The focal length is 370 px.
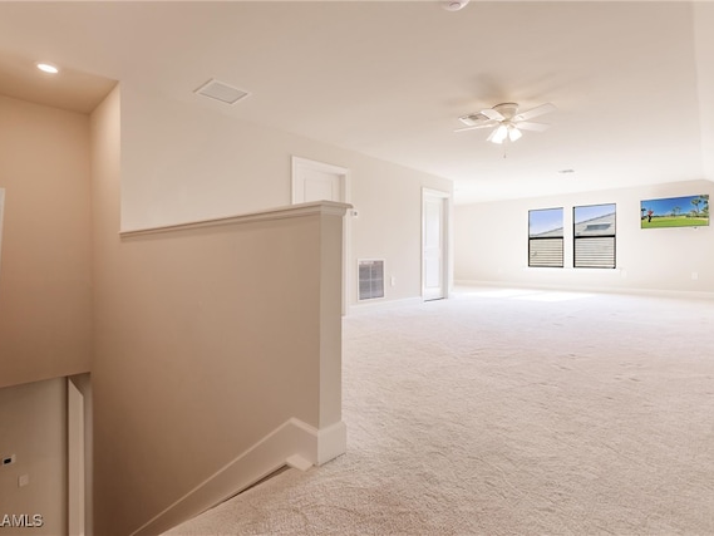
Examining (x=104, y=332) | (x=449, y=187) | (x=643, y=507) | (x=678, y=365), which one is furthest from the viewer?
(x=449, y=187)

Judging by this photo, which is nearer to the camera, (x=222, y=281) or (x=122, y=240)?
(x=222, y=281)

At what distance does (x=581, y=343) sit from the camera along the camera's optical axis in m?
3.26

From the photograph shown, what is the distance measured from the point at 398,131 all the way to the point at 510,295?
4.40 metres

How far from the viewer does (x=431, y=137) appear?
4365 mm

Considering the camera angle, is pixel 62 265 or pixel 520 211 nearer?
pixel 62 265

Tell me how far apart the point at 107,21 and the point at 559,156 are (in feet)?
17.2

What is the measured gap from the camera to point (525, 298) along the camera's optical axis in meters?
6.70

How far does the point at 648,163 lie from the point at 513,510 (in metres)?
6.33

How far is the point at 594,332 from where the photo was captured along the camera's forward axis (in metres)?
3.75

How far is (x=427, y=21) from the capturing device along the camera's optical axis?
2.19 m

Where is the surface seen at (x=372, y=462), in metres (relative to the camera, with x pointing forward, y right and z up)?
(1.42, 0.06, -0.75)

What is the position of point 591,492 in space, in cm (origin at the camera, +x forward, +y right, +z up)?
(122, 78, -74)

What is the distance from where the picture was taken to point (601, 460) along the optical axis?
1.41 metres

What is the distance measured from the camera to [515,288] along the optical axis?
28.7 ft

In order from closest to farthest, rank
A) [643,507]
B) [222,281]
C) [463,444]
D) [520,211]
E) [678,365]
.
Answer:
[643,507] < [463,444] < [222,281] < [678,365] < [520,211]

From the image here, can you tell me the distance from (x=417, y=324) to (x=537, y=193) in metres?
5.67

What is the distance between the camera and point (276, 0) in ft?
6.61

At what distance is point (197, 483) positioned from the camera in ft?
6.90

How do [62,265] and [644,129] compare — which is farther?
[644,129]

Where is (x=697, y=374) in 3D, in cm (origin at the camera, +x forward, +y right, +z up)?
(240, 221, -69)

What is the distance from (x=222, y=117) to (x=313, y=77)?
123cm

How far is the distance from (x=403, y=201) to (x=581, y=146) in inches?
95.5
